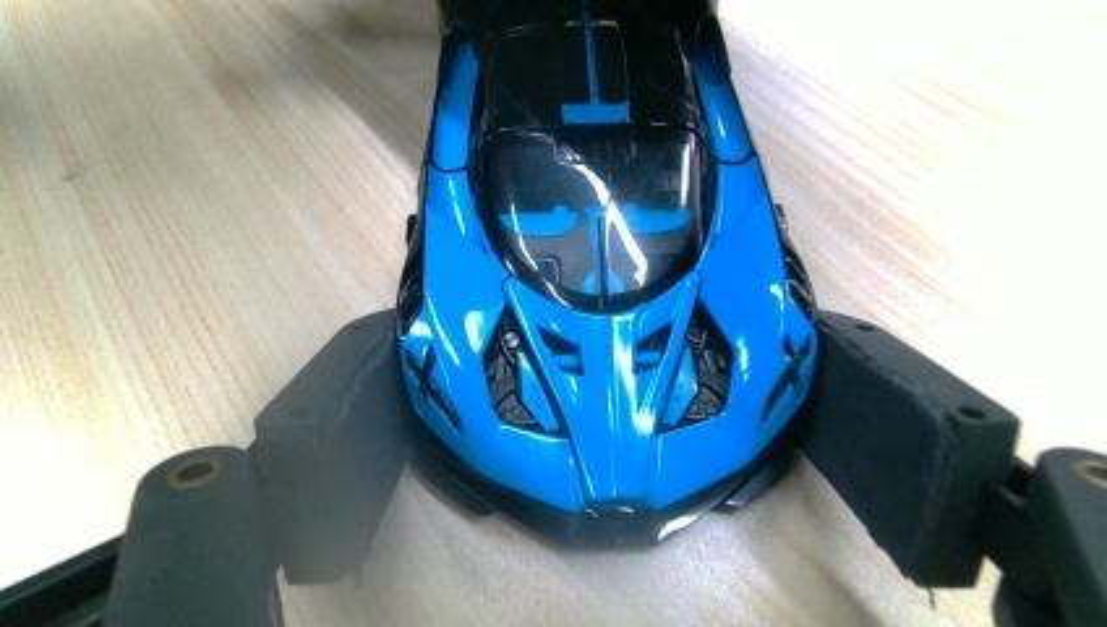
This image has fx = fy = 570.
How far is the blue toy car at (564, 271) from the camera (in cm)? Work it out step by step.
Physical span ≈ 6.0 cm
Endpoints: (403, 271), (802, 271)
Span in the image = 802 - 403 = 399 px
Distance from the camera = focal length · physical span / span in the image = 570 · 6.0 / 399 = 8.6 cm
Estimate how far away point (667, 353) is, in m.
0.079
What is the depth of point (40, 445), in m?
0.104
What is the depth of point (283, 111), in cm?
14.9
